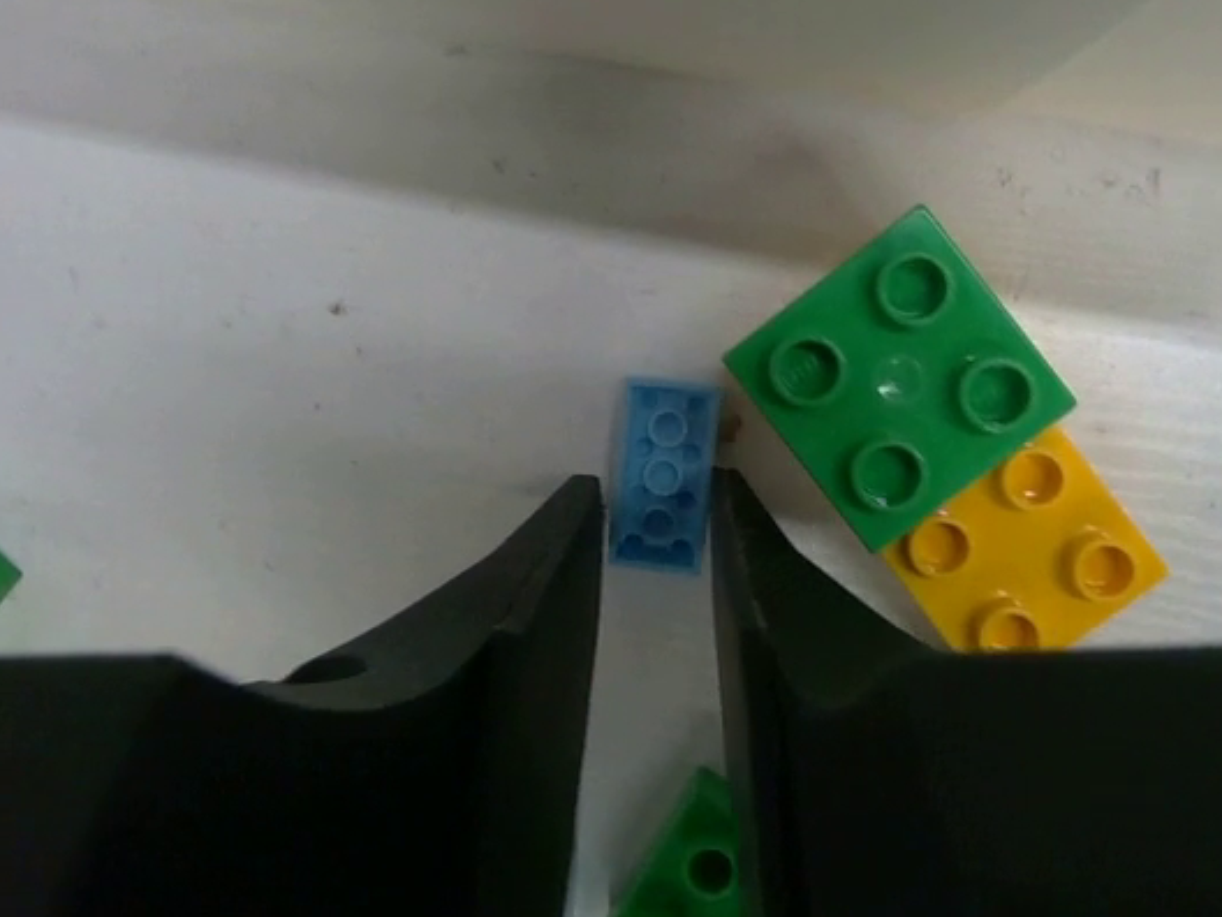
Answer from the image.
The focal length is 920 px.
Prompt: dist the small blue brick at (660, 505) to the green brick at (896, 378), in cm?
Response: 5.2 cm

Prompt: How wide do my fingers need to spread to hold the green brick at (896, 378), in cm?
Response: 3.1 cm

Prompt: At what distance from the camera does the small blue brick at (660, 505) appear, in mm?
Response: 148 mm

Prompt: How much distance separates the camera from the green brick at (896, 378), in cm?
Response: 11.1 cm

